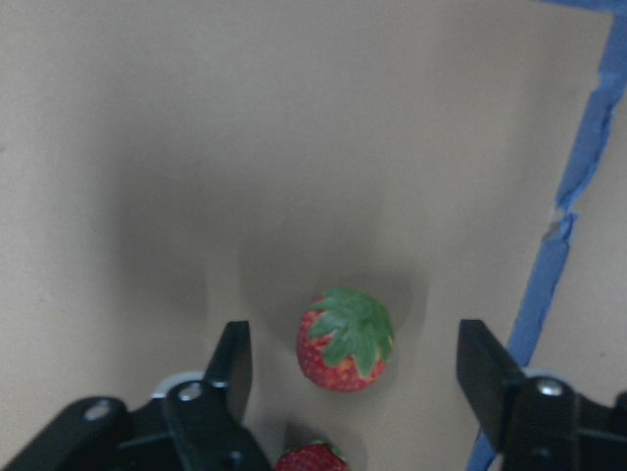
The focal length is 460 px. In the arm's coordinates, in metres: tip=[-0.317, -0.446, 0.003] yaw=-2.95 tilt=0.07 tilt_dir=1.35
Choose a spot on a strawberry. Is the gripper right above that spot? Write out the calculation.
Strawberry: pixel (345, 334)
Going straight down, the gripper lands at: (354, 344)
Gap right in the image ≈ -0.002 m
Gap up in the image ≈ 0.014 m
Image right, in the arm's axes = (cos(yaw), sin(yaw)) = (cos(-2.95), sin(-2.95)) = (-0.982, -0.190)
Image up, in the arm's axes = (-sin(yaw), cos(yaw)) = (0.190, -0.982)
Move = gap right × image right + gap up × image up = -0.002 × (-0.982, -0.190) + 0.014 × (0.190, -0.982) = (0.005, -0.013) m
New position = tip + move = (-0.317, -0.446) + (0.005, -0.013) = (-0.312, -0.459) m
Distance to move = √(0.005² + (-0.013)²) = 0.014 m
Lined up (within 0.02 m)? 0.014 < 0.02, so yes
